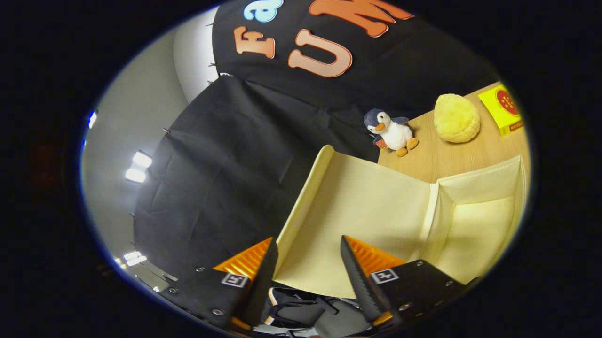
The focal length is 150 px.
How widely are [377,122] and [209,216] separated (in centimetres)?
91.0

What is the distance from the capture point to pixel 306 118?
0.884 metres

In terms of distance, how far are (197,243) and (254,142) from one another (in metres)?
0.750

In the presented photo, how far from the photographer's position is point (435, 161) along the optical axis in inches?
14.12

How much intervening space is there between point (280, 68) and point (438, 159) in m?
0.886

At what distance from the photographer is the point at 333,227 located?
18.1 centimetres

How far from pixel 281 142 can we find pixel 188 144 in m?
0.575

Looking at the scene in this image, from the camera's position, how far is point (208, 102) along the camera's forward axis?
759mm

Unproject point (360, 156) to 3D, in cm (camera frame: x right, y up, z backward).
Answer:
(33.7, 13.7, -92.1)

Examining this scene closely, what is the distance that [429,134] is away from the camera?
0.418m

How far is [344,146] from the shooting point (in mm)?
923

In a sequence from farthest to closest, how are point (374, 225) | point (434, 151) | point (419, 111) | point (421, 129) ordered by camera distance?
point (419, 111)
point (421, 129)
point (434, 151)
point (374, 225)

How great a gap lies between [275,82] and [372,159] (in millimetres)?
828

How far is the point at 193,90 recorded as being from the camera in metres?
1.278

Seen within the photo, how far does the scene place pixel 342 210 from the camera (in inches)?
7.37

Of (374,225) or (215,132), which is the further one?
(215,132)

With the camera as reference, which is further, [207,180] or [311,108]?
[311,108]

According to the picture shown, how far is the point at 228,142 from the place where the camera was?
0.775 m

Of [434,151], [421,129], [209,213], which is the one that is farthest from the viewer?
[209,213]

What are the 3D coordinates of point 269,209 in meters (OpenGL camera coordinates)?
(-0.197, -0.208, -0.776)

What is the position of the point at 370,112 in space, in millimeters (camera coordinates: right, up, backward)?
(228, 258, -478)

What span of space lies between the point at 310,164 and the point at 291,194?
22.3 cm

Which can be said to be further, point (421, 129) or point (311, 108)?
point (311, 108)
